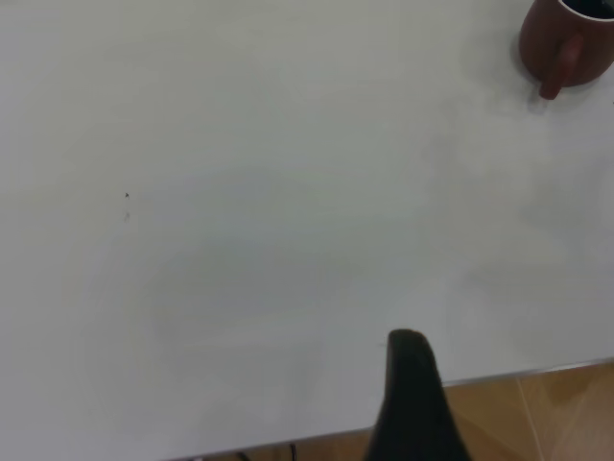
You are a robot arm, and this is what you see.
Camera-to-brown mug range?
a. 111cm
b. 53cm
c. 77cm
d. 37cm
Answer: b
